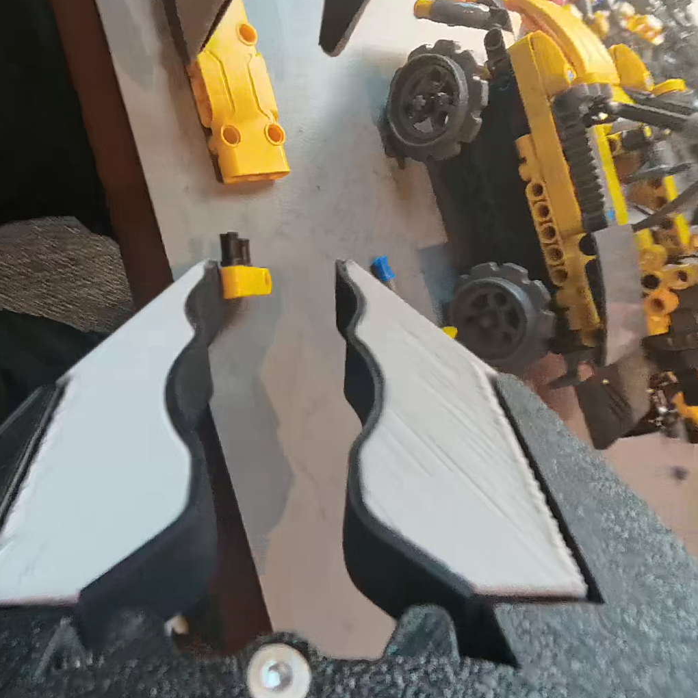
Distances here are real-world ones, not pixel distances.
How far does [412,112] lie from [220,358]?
0.12 metres

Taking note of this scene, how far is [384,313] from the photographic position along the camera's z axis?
11.5 cm

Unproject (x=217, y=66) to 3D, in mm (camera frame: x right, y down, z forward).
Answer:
(-40, -84, 156)

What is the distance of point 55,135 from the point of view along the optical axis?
0.920ft

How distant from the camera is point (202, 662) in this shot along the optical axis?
53 millimetres

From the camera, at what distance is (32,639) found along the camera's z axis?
2.20 inches

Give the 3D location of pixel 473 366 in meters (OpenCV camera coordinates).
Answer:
(0.021, 0.003, 0.103)

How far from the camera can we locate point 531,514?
77mm

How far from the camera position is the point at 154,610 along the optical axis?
6.9 cm

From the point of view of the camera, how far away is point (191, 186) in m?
0.15

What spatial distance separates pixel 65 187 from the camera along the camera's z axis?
0.31 meters

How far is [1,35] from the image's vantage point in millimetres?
237

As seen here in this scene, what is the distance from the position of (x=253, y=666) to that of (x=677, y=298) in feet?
0.64

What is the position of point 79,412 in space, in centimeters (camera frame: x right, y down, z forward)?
(-4.3, 1.0, 8.3)
